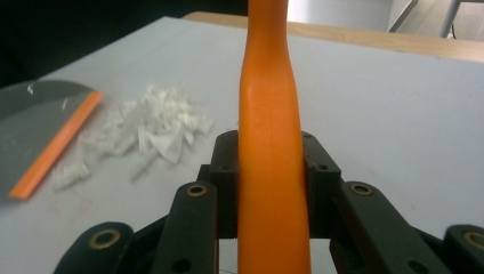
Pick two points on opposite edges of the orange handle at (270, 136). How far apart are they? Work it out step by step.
Actual size ≈ 2.2 cm
Endpoints: (240, 138), (301, 136)
Apparent size = √((301 - 240)² + (138 - 136)²) = 61 px
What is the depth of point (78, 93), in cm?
37.2
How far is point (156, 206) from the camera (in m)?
0.225
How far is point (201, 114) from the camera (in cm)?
31.1
